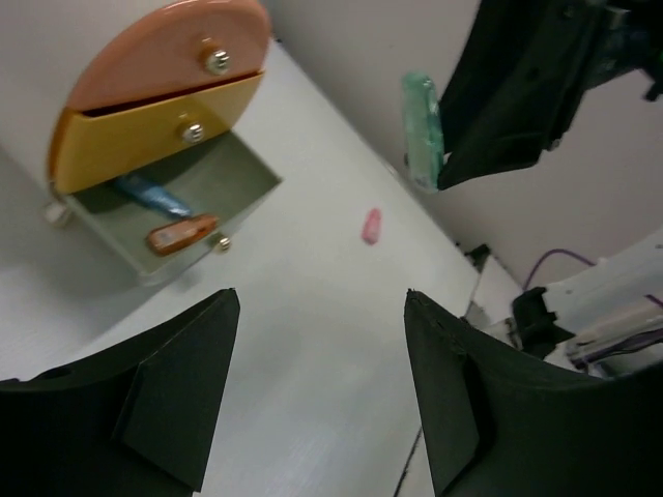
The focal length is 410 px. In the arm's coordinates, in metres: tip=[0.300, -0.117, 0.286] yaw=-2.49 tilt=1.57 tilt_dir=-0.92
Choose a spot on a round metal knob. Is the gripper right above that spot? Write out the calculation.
Round metal knob: at (218, 62)
Going straight down, the gripper lands at: (141, 461)
Error right in the image ≈ -0.058 m (measured parallel to the ground, though from here the point appears right of the landing spot)
Error up in the image ≈ 0.237 m
Image right, in the arm's axes = (cos(yaw), sin(yaw)) = (cos(-2.49), sin(-2.49)) = (-0.795, -0.606)
Image up, in the arm's axes = (-sin(yaw), cos(yaw)) = (0.606, -0.795)
Move = error right * image right + error up * image up = -0.058 * (-0.795, -0.606) + 0.237 * (0.606, -0.795) = (0.190, -0.153) m
New position = tip + move = (0.300, -0.117) + (0.190, -0.153) = (0.490, -0.270) m
Length of the move = sqrt(0.190^2 + (-0.153)^2) = 0.244 m
Lined up (within 0.02 m)? 0.244 >= 0.02, so no
